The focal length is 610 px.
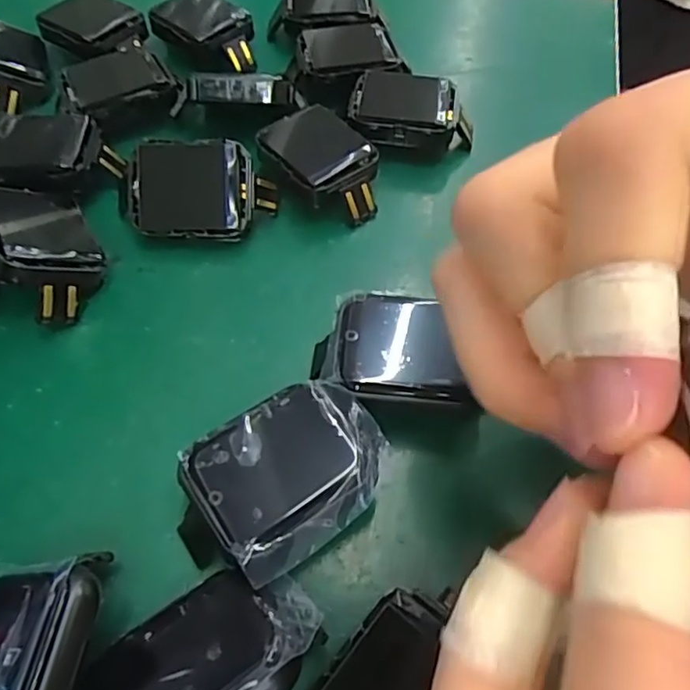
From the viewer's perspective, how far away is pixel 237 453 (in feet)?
0.50

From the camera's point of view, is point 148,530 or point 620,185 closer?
point 620,185

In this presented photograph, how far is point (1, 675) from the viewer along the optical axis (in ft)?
0.41

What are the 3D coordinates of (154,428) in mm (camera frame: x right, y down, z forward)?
(-54, 23, 174)

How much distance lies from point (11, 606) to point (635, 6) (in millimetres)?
800

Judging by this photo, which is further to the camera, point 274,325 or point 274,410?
point 274,325

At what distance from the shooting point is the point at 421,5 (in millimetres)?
304

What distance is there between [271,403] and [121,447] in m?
0.05

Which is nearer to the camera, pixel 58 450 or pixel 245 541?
pixel 245 541

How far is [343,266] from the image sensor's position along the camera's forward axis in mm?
209

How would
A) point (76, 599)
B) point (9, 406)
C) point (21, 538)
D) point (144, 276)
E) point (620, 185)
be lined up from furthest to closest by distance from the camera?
point (144, 276)
point (9, 406)
point (21, 538)
point (76, 599)
point (620, 185)

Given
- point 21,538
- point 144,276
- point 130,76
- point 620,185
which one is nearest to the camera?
point 620,185

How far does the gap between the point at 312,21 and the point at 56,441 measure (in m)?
0.20

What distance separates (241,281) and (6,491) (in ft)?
0.30

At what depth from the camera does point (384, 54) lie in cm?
24.6

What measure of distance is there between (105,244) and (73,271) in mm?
25

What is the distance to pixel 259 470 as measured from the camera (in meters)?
0.15

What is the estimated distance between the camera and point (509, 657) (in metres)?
0.09

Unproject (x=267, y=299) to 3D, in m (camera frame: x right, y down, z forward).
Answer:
(-0.025, -0.015, 0.200)

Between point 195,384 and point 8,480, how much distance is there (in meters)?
0.05

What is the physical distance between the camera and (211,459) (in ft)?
0.49

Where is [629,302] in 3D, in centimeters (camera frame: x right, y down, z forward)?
(3.8, -0.6, 8.2)

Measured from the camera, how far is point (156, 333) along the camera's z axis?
0.19 metres
